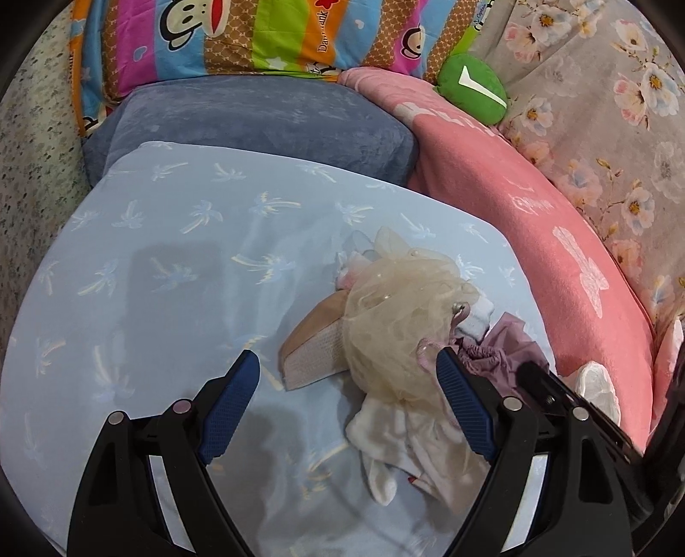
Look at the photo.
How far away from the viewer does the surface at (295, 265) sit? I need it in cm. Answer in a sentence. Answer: In this image, the depth of the surface at (295, 265) is roughly 23.4cm.
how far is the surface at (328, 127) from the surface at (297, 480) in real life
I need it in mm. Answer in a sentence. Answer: The direct distance between the surface at (297, 480) and the surface at (328, 127) works out to 567mm.
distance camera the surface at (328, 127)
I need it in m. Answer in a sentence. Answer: Seen from the camera, the surface at (328, 127) lies at a depth of 0.481m.
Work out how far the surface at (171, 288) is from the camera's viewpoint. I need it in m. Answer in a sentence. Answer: In camera coordinates, the surface at (171, 288) has a depth of 0.183m.
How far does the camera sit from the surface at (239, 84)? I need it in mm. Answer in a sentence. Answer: The camera sees the surface at (239, 84) at a depth of 504mm.
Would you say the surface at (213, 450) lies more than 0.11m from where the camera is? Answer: no
